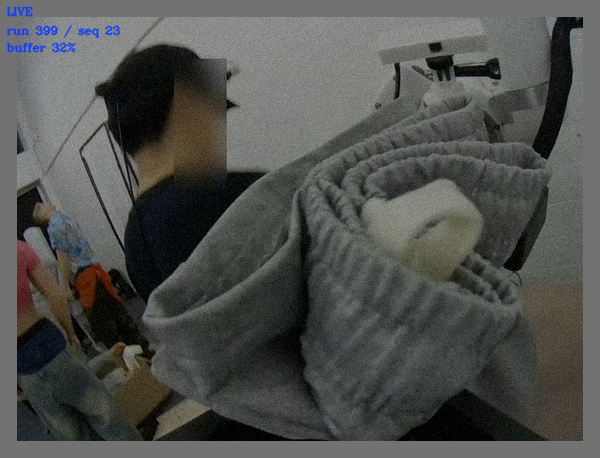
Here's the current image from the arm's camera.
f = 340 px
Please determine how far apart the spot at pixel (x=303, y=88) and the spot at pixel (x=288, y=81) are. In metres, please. ~0.10 m.
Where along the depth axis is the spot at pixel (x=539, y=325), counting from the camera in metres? ~0.57 m.
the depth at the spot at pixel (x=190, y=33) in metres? ~1.86 m.
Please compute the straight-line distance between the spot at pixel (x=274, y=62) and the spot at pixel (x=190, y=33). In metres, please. ~0.66 m.
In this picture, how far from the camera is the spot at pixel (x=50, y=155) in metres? ~3.50 m.
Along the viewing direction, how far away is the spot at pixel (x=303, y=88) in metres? ~1.77 m.
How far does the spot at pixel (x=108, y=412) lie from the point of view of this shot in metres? ~1.38 m.
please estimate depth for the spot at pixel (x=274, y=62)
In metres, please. ~1.76 m.
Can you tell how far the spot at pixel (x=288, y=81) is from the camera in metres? ~1.79 m.
